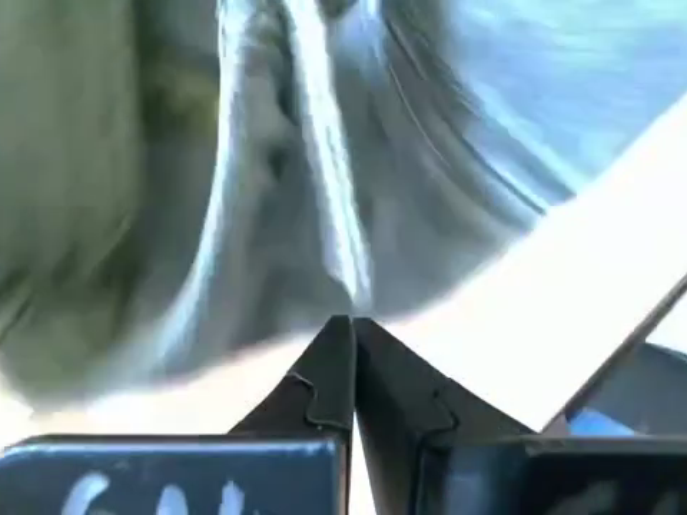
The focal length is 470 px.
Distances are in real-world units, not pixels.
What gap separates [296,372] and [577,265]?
204 millimetres

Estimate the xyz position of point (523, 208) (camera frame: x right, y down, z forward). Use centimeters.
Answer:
(7.6, -2.1, 20.1)

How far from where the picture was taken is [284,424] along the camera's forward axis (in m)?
0.06

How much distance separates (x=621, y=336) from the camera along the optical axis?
291 mm

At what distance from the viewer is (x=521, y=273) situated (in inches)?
8.49

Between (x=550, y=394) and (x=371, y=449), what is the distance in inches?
8.68

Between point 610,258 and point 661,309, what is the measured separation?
88 mm

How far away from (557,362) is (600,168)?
107mm

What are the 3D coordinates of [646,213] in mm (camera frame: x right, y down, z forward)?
(161, -23, 255)

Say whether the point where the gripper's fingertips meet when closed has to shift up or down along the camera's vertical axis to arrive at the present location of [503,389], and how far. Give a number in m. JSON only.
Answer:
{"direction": "down", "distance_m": 0.048}

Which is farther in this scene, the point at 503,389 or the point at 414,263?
the point at 503,389

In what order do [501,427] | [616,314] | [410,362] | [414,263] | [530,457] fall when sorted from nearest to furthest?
[530,457] < [501,427] < [410,362] < [414,263] < [616,314]

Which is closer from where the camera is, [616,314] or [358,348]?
[358,348]

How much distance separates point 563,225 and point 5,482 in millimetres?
227

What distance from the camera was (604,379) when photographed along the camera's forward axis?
0.30 m

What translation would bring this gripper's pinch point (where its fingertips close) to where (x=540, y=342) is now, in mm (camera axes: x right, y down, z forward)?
(98, 24, 135)

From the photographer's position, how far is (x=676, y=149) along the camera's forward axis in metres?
0.25

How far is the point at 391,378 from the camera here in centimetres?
7.5

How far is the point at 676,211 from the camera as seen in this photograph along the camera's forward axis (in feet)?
0.89

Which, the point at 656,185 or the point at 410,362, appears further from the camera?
the point at 656,185

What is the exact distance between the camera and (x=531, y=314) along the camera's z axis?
0.758 feet

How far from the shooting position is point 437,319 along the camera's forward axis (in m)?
0.20

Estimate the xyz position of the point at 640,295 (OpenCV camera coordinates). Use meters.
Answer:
(0.176, 0.023, 0.284)

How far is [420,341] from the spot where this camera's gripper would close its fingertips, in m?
0.09

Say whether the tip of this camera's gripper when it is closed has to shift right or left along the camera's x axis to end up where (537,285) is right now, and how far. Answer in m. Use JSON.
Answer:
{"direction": "right", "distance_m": 0.088}

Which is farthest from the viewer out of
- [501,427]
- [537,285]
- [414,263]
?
[537,285]

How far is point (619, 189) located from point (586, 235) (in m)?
0.03
